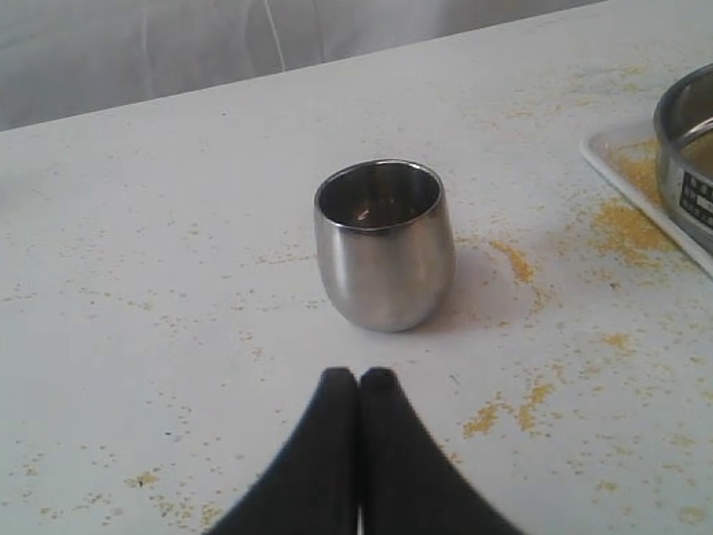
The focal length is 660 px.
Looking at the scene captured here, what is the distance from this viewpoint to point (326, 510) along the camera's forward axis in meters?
0.075

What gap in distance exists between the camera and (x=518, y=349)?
0.336 meters

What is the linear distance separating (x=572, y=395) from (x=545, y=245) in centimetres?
11.8

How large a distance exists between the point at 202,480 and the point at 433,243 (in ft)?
0.494

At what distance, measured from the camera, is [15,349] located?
38.6cm

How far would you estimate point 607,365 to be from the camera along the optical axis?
32.2 cm

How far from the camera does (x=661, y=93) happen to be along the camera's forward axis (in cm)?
54.0

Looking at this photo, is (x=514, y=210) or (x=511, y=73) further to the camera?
(x=511, y=73)

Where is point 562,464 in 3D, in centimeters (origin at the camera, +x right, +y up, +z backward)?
(8.5, -8.1, -28.2)

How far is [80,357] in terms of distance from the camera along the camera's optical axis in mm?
372

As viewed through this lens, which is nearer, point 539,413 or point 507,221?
point 539,413

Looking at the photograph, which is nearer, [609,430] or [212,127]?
[609,430]

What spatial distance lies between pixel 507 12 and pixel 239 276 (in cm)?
51.1

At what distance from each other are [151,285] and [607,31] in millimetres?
511

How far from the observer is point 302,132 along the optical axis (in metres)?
0.561

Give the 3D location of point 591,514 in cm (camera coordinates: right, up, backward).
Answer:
(9.0, -9.5, -26.3)

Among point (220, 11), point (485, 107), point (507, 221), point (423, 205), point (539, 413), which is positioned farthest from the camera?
point (220, 11)

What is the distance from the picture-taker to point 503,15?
75.1 cm

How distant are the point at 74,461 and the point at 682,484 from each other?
10.38 inches

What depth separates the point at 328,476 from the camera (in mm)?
82

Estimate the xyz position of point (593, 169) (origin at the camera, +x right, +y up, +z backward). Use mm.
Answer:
(165, 69, -463)

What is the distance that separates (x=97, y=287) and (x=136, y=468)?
15.6 centimetres

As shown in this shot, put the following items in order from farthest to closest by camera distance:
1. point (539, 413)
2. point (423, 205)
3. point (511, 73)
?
point (511, 73) > point (423, 205) > point (539, 413)
